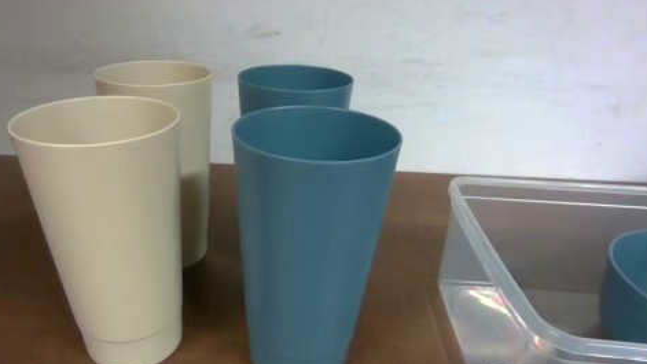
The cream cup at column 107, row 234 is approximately 7.7 centimeters in width.
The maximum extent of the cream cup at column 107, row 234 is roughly 17.8 centimeters.
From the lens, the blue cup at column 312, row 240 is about 22.6 centimeters away.
